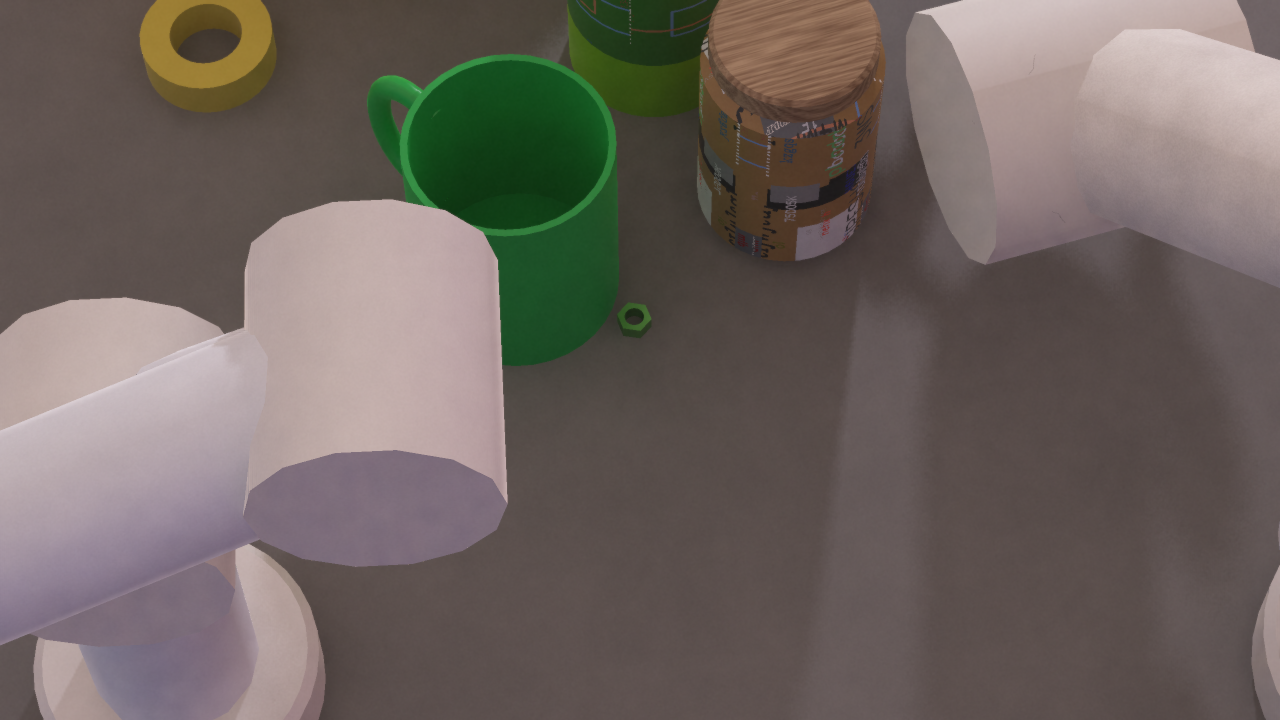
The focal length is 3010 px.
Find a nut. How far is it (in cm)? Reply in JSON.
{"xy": [631, 312], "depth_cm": 128.0}
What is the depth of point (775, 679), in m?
1.202
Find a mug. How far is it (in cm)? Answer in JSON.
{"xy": [518, 175], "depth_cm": 129.6}
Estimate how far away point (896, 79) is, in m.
1.342
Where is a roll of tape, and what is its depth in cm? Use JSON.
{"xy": [211, 78], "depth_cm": 132.1}
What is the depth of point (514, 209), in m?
1.305
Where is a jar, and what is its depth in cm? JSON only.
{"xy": [789, 123], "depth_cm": 120.4}
